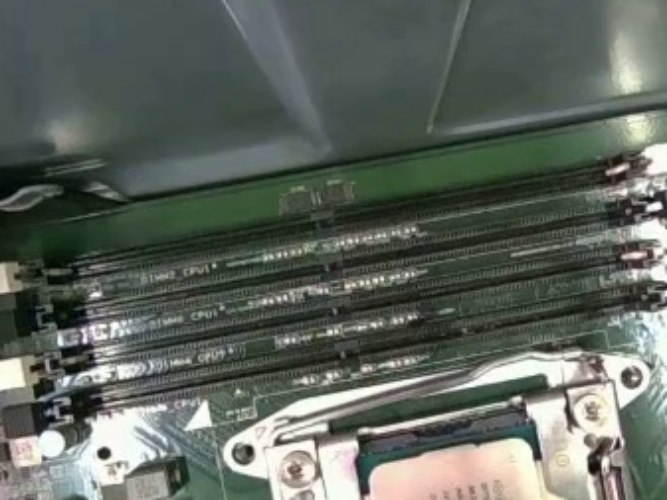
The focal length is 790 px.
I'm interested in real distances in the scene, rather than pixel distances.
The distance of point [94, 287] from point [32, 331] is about 1.8 cm.
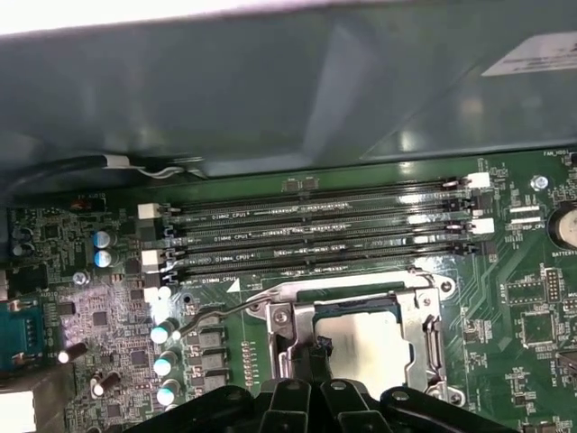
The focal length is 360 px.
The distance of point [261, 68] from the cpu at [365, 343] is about 13.9 cm.
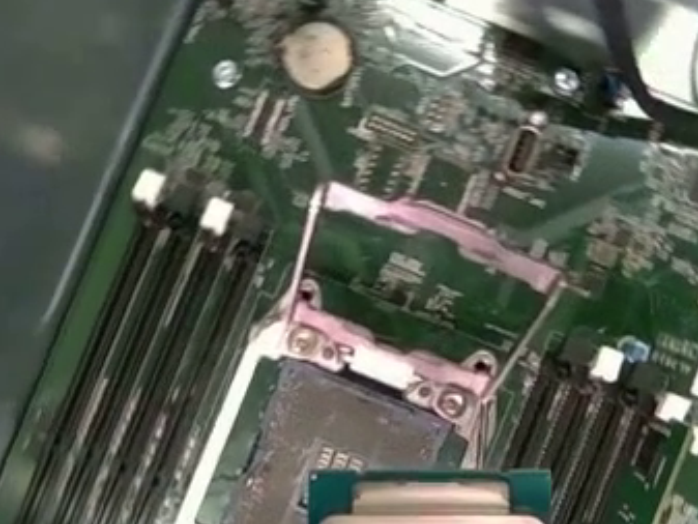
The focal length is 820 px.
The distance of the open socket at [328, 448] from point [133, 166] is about 10.1 cm.
